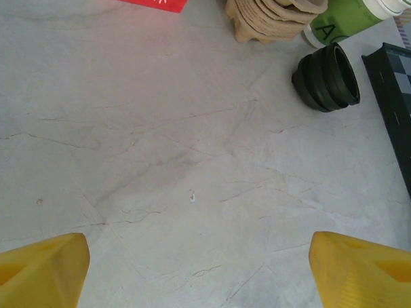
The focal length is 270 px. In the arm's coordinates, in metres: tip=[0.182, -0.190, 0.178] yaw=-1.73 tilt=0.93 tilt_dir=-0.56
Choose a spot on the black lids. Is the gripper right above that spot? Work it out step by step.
Black lids: at (328, 77)
Where the gripper would land: (111, 250)
Offset right in the picture ≈ 0.236 m
Offset up in the picture ≈ 0.203 m
Picture right, in the arm's axes = (cos(yaw), sin(yaw)) = (cos(-1.73), sin(-1.73)) = (-0.159, -0.987)
Picture up, in the arm's axes = (-sin(yaw), cos(yaw)) = (0.987, -0.159)
Move = offset right × picture right + offset up × picture up = 0.236 × (-0.159, -0.987) + 0.203 × (0.987, -0.159) = (0.163, -0.265) m
Goal = tip + move = (0.182, -0.190) + (0.163, -0.265) = (0.345, -0.455) m
Length of the move = √(0.163² + (-0.265)²) = 0.311 m
Lined up (within 0.02 m)? 0.311 ≥ 0.02, so no
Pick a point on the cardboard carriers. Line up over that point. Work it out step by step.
Cardboard carriers: at (268, 10)
Where the gripper would land: (111, 250)
Offset right in the picture ≈ 0.131 m
Offset up in the picture ≈ 0.252 m
Picture right, in the arm's axes = (cos(yaw), sin(yaw)) = (cos(-1.73), sin(-1.73)) = (-0.159, -0.987)
Picture up, in the arm's axes = (-sin(yaw), cos(yaw)) = (0.987, -0.159)
Move = offset right × picture right + offset up × picture up = 0.131 × (-0.159, -0.987) + 0.252 × (0.987, -0.159) = (0.228, -0.169) m
Goal = tip + move = (0.182, -0.190) + (0.228, -0.169) = (0.410, -0.359) m
Length of the move = √(0.228² + (-0.169)²) = 0.284 m
Lined up to begin with (within 0.02 m)? 0.284 ≥ 0.02, so no
